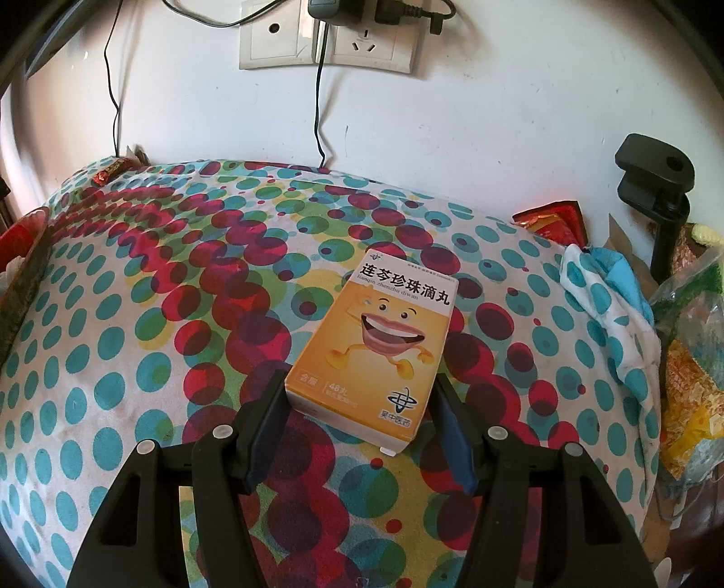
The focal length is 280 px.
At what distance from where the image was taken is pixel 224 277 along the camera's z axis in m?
0.162

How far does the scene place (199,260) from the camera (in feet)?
0.556

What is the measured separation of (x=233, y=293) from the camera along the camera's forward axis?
0.154 meters

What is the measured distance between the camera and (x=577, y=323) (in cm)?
16.8

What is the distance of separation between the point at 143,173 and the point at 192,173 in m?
0.104

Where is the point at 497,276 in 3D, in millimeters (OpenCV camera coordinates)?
(102, -23, 189)

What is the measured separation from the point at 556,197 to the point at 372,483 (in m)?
0.286

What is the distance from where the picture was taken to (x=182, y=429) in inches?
3.97

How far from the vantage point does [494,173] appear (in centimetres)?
21.9

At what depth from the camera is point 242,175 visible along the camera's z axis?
0.249 meters

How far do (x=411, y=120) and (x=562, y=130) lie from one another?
0.142 metres

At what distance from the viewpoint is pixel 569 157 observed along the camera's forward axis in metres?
0.178

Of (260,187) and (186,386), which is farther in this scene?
(260,187)

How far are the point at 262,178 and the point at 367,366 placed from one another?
23.2 cm

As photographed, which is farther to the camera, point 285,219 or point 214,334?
point 285,219

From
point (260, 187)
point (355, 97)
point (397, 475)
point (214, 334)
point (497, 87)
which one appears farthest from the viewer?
point (260, 187)

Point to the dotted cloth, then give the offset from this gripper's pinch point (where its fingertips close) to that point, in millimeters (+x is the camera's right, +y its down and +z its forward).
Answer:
[135, 316], offset (-145, -30, 5)

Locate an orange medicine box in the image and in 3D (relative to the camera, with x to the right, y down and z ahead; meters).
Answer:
(375, 343), at (0.005, 0.014, 0.106)

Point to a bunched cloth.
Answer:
[607, 308]

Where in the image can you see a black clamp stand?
(655, 194)

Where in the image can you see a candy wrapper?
[111,169]

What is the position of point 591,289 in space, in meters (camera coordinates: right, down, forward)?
(0.180, -0.013, 0.162)
